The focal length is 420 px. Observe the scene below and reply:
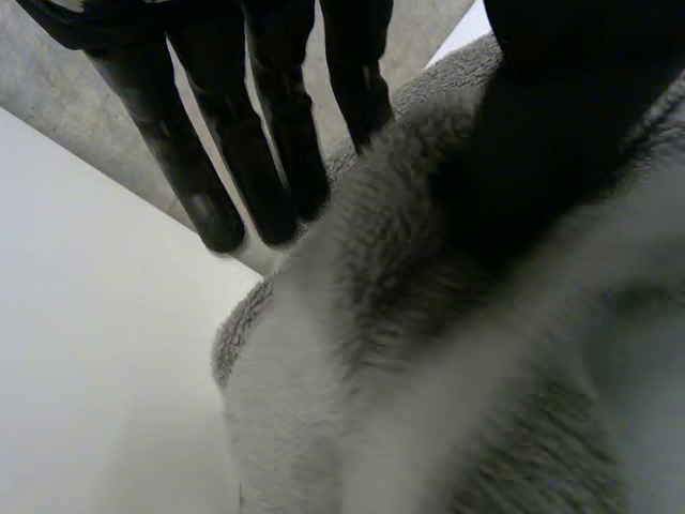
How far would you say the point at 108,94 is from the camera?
429mm

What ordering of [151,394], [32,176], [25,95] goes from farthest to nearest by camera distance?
[25,95] > [32,176] > [151,394]

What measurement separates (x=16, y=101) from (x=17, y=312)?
30.7 centimetres

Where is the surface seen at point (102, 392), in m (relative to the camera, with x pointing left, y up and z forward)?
(0.129, -0.070, 0.222)

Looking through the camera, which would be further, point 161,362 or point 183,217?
point 183,217

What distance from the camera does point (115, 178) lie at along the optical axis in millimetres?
454

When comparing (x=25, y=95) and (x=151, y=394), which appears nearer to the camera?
(x=151, y=394)

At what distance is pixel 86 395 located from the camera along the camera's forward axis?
21.4 cm

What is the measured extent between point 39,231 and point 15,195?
44 millimetres

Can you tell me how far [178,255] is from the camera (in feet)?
1.30

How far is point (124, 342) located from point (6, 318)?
0.06 m

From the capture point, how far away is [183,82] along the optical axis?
0.44 m

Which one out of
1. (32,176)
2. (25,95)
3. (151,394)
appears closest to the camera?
(151,394)

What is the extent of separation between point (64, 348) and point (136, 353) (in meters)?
0.04

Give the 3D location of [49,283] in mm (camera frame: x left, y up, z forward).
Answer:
(179, -14, 254)

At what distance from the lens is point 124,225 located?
373 mm

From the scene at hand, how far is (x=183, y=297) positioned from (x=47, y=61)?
11.33 inches

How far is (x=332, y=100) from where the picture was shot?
0.47m

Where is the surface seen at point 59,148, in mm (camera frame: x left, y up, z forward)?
(282, 112, 414)

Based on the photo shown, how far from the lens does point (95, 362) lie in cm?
23.2

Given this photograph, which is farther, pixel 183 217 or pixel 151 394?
pixel 183 217

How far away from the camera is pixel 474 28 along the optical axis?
405 millimetres

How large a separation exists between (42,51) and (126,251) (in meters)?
0.24
